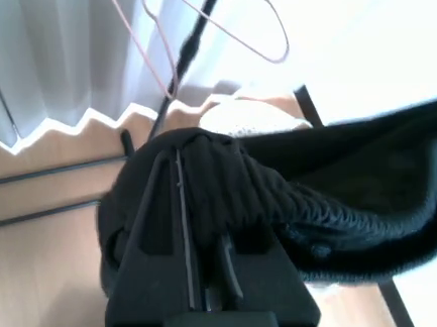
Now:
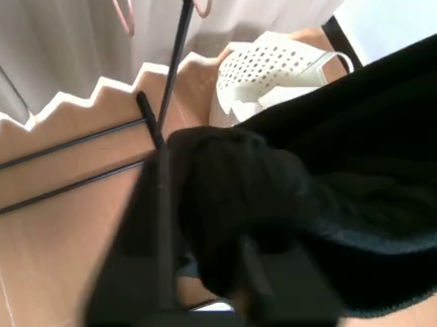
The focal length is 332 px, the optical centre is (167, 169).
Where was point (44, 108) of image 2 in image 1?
[32, 133]
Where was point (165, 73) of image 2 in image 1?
[150, 115]
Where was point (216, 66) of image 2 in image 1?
[199, 115]
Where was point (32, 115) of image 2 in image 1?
[20, 139]
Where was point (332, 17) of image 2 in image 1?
[303, 86]
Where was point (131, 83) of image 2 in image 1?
[117, 119]
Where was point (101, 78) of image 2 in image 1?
[89, 109]
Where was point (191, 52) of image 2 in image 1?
[175, 100]
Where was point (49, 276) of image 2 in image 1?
[14, 299]
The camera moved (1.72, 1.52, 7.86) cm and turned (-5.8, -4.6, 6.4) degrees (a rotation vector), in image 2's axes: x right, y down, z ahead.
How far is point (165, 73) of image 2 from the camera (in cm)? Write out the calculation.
In image 1: (150, 115)
Lens distortion: small
Without the rotation = (150, 115) rotated by (5.8, 4.6, -6.4) degrees = (169, 81)
Disparity in y = 81 - 73 = 8 px, too small to triangulate
Estimated depth ~ 144.4 cm
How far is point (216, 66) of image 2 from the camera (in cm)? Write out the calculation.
In image 1: (199, 115)
Lens distortion: small
Without the rotation = (199, 115) rotated by (5.8, 4.6, -6.4) degrees = (219, 74)
Disparity in y = 74 - 66 = 8 px, too small to triangulate
Estimated depth ~ 149.4 cm
